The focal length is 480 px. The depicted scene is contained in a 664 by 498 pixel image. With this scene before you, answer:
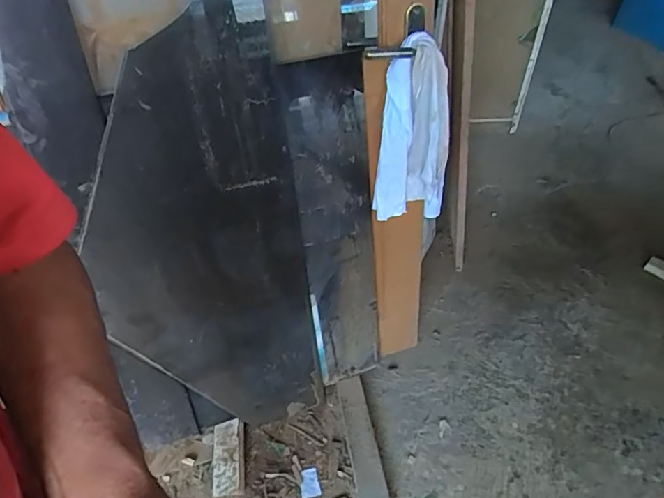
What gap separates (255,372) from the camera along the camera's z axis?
1207 millimetres

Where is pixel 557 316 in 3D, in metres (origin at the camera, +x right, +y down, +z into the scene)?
(0.759, 0.226, 1.617)

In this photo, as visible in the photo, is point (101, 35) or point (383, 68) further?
point (383, 68)

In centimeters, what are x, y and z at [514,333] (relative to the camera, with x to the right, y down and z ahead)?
(58.8, 27.1, 155.0)

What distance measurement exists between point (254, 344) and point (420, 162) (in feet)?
1.912

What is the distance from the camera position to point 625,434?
1307 mm

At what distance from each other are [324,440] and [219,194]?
0.733 metres

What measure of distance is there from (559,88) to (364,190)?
6.375ft

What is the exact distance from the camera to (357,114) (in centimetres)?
97.8

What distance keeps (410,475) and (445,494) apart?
9.3 centimetres

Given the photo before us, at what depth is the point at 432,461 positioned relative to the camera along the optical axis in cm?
125.5

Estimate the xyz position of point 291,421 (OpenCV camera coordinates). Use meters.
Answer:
(-0.112, 0.475, 1.322)

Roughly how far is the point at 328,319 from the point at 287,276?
0.179m

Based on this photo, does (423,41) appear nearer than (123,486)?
No

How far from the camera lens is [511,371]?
1456 mm

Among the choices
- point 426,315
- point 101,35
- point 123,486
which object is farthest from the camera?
point 426,315

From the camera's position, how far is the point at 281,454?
4.142 feet

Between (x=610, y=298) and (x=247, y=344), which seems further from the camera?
(x=610, y=298)

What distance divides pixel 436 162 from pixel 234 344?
24.92 inches

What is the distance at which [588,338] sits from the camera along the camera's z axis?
5.097ft

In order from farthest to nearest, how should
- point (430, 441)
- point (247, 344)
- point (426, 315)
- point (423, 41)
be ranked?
point (426, 315) > point (430, 441) > point (247, 344) > point (423, 41)

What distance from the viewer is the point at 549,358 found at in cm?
149.1

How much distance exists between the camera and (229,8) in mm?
789
